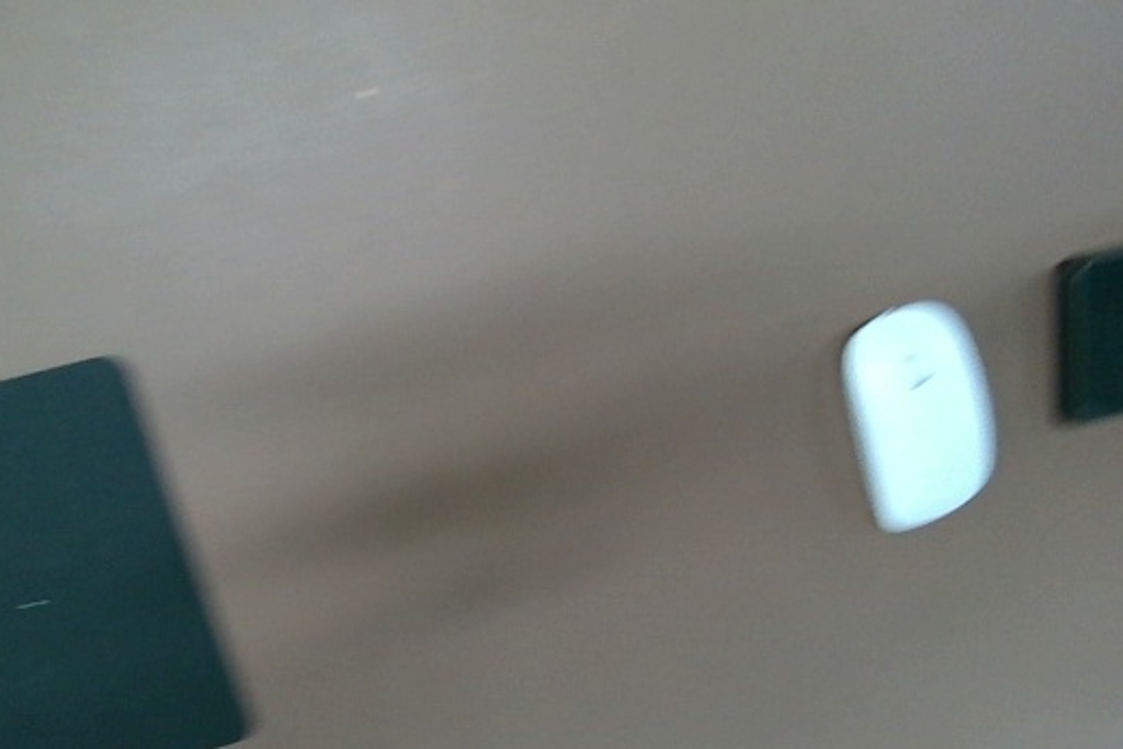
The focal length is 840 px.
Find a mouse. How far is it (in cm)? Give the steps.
Pixel: (921, 411)
Edge pixels: (895, 309), (946, 514)
Size in pixels = sqrt((946 - 895)**2 + (514 - 309)**2) = 211 px
Actual size ~ 10.9 cm
Distance = focal length * actual size / size in pixels = 840 * 10.9 / 211 = 43.4 cm
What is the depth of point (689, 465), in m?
0.418
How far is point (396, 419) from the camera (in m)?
0.397
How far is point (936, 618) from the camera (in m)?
0.457
